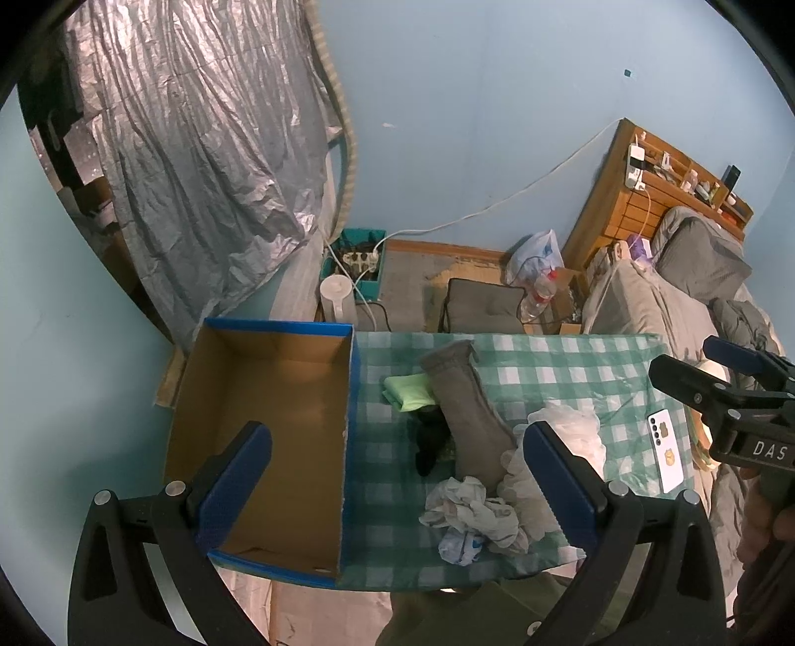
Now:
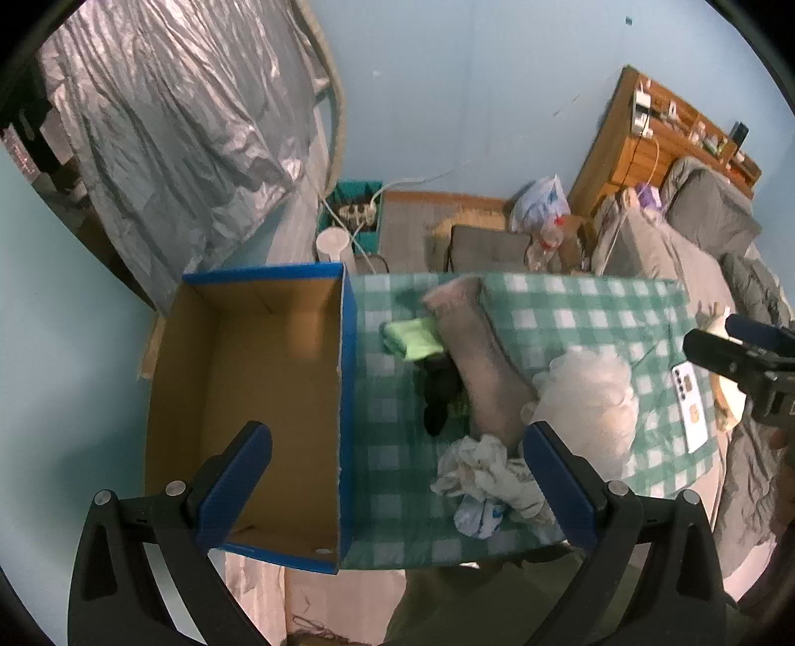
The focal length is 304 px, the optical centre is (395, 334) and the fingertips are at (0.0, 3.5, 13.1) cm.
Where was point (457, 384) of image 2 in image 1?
[446, 433]
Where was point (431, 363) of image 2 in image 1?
[423, 414]
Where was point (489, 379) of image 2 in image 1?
[474, 430]
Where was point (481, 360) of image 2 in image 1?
[467, 413]
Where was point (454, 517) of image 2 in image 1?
[438, 546]
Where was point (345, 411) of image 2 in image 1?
[349, 451]
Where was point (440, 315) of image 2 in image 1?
[434, 373]
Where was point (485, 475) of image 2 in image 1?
[466, 510]
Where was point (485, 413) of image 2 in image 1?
[469, 458]
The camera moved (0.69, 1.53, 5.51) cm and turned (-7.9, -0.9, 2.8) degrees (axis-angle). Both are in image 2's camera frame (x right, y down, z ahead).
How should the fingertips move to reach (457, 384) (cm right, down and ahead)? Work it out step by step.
In image 1: (446, 433)
Lens distortion: small
With the camera's turn undone = (446, 433) rotated by (7.9, 0.9, -2.8) degrees = (453, 386)
Disparity in x = 453 − 457 = -4 px, too small to triangulate
Depth by eye ≈ 33.5 cm
Right of the camera ≈ 7.1 cm
Down from the camera ≈ 5.6 cm
Offset = (right, down, depth) − fingertips = (7.1, 5.6, 33.5) − (0.0, 3.5, 13.1) = (7.1, 2.1, 20.4) cm
Would closing now pinch that exact spot? no
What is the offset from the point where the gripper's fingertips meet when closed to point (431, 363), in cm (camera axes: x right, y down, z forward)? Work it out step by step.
In image 1: (423, 414)
Lens distortion: small
With the camera's turn undone = (423, 414) rotated by (7.9, 0.9, -2.8) degrees = (430, 369)
Disparity in y = 369 − 363 = 6 px, too small to triangulate
Depth by eye ≈ 33.8 cm
Right of the camera = (x − centre x) × depth ÷ focal length = (431 − 395) × 33.8 ÷ 304 = 4.0 cm
Down from the camera = (y − centre y) × depth ÷ focal length = (363 − 334) × 33.8 ÷ 304 = 3.2 cm
Offset = (right, down, depth) − fingertips = (4.0, 3.2, 33.8) − (0.0, 3.5, 13.1) = (4.0, -0.3, 20.7) cm
Would closing now pinch that exact spot? no
